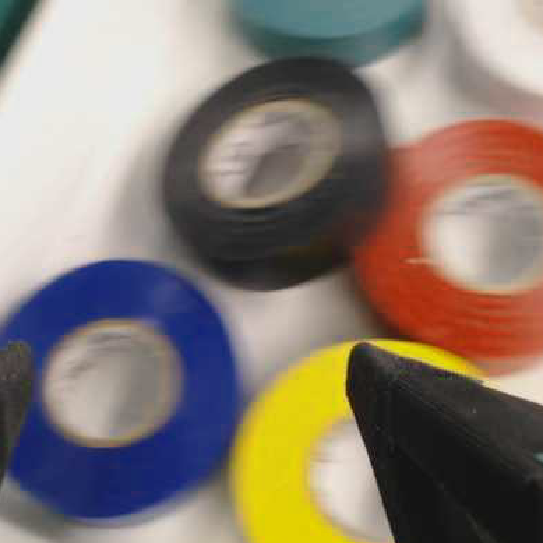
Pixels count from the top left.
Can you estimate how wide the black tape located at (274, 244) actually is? 6.3 cm
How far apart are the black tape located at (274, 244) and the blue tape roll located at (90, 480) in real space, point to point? 8.0 cm
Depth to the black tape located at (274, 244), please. 23.7 cm
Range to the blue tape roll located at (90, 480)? 23.8 cm
